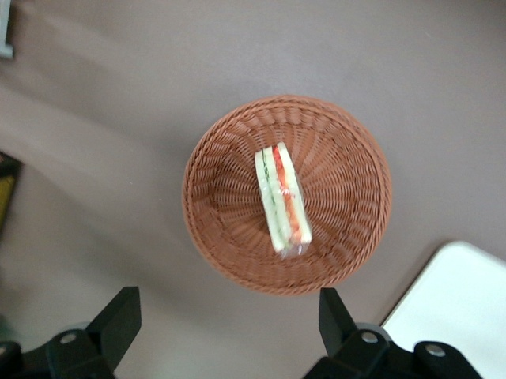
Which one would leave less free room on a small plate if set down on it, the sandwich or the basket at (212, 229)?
the basket
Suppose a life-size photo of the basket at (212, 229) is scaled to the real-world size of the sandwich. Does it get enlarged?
no
